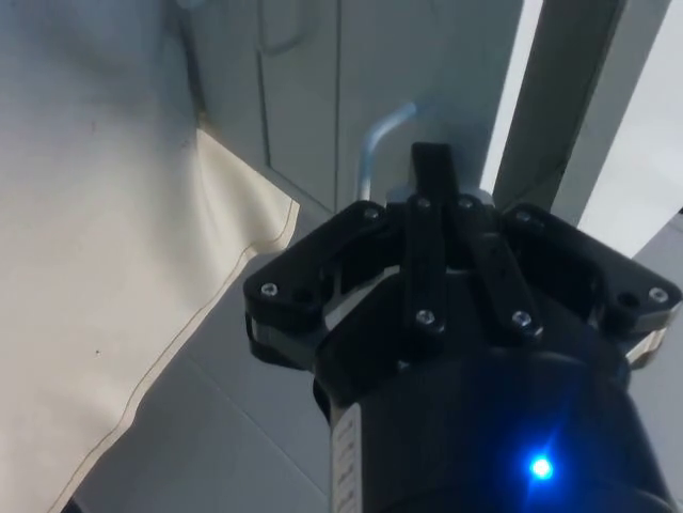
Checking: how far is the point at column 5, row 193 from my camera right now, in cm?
Close to 48cm.
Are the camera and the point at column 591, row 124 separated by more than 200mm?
Yes.
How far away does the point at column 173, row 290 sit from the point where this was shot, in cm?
Somewhere near 67cm.
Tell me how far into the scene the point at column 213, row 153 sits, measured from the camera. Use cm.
Estimated at 60cm.
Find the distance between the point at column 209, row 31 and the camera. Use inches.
That's 19in.
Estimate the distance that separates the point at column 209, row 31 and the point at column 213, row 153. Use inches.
Just about 5in.
